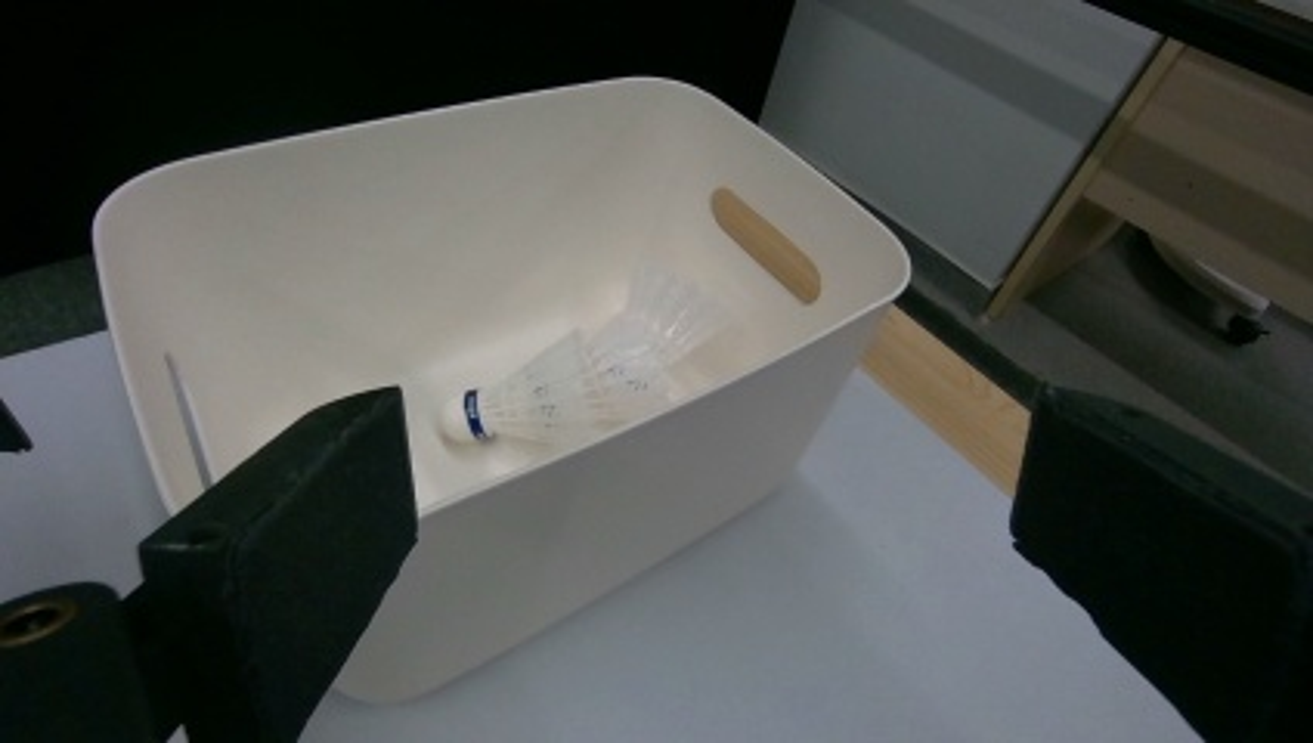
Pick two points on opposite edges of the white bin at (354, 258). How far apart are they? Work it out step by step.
True span ≈ 21.7 cm
Edges: (391, 120), (643, 568)
Apparent span = √((643 − 391)² + (568 − 120)²) = 514 px
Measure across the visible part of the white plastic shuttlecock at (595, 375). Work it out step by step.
True span ≈ 13.0 cm
Edges: (512, 434), (707, 298)
Apparent span = √((707 − 512)² + (434 − 298)²) = 238 px
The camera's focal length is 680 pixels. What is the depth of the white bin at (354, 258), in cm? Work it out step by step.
Distance = focal length × true span / apparent span = 680 × 21.7 / 514 = 28.7 cm
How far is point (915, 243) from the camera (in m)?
1.508
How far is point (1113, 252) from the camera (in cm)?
170.4
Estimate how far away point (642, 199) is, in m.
0.378
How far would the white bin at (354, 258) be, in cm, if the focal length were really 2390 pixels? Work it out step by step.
Distance = focal length × true span / apparent span = 2390 × 21.7 / 514 = 100.9 cm
